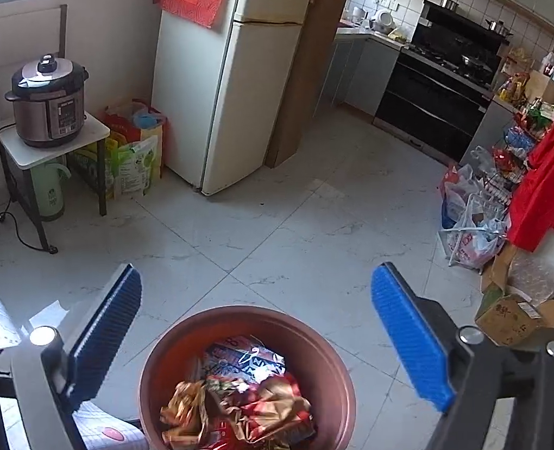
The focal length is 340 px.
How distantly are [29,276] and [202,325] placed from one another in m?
1.059

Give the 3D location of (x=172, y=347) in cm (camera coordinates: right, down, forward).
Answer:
(-12.8, 15.8, 38.9)

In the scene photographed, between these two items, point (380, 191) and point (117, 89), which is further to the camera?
point (380, 191)

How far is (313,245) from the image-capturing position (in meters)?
1.628

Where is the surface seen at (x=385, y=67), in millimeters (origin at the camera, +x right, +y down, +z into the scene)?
(995, -1376, 2648)

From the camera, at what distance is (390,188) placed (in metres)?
2.231

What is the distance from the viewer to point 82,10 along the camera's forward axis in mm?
1017

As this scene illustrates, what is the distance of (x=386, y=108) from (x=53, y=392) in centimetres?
319.1

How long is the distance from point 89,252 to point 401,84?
273.0 centimetres

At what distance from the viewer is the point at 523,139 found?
5.931ft

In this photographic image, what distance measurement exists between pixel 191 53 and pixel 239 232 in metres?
0.836

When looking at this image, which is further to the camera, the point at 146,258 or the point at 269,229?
the point at 269,229

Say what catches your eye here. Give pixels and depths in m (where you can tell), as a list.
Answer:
- bin (331, 441): 0.358 m
- trash (238, 416)

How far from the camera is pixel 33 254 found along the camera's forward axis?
3.618 feet

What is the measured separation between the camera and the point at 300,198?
6.143 ft

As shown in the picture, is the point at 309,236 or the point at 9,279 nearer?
the point at 9,279

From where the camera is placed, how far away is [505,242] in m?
1.619

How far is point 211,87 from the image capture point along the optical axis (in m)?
1.285
